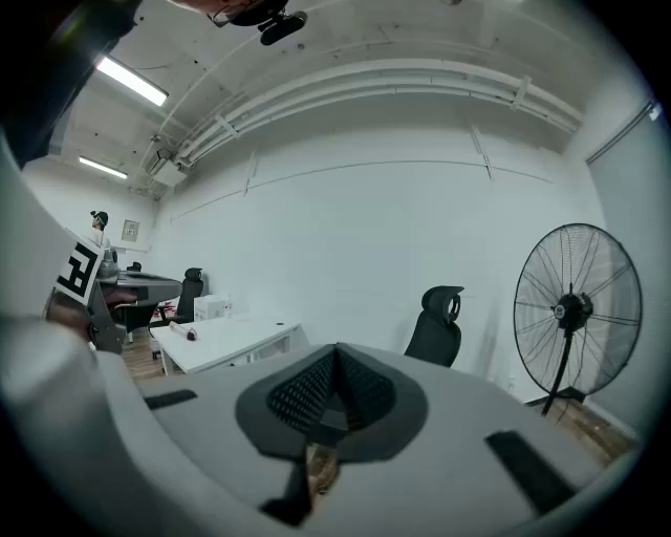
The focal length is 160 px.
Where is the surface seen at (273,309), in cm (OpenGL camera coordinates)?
(-55.5, -41.0, -134.6)

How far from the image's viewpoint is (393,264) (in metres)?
1.073

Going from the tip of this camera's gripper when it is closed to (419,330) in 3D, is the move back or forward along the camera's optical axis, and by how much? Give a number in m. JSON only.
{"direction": "forward", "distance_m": 0.712}

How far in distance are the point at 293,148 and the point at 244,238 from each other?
1.134 metres

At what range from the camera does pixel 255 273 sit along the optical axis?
4.773 ft

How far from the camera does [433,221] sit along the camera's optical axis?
1.004 m

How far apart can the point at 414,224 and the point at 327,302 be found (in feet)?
2.855

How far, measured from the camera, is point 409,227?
41.62 inches

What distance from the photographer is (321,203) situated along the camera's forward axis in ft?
4.261

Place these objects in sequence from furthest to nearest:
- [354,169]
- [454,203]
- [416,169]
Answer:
[354,169] > [416,169] > [454,203]

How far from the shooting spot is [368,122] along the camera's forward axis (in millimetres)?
1248

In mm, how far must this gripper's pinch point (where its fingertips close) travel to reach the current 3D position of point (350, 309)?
1076

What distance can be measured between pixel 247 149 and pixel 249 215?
1.134 metres

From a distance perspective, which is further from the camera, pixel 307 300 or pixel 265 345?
pixel 307 300

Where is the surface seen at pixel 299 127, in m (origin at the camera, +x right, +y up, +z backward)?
(-0.422, 1.655, -1.520)

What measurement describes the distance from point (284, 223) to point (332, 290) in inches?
29.72

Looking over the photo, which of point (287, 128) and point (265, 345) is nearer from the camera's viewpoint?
point (265, 345)

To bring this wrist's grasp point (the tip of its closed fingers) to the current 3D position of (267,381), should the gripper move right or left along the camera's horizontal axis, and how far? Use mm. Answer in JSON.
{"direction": "left", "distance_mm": 24}

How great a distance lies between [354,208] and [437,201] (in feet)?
2.087

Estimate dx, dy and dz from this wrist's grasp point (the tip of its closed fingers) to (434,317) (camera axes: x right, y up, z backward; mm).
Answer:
(505, -208, -579)

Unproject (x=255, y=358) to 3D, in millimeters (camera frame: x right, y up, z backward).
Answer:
(-790, -934, -1344)

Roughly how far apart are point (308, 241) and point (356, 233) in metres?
0.408

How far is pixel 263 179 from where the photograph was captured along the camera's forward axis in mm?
1562

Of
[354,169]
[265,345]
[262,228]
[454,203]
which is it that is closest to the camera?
[265,345]

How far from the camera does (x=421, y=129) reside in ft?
3.523

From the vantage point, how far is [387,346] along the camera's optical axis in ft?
3.355
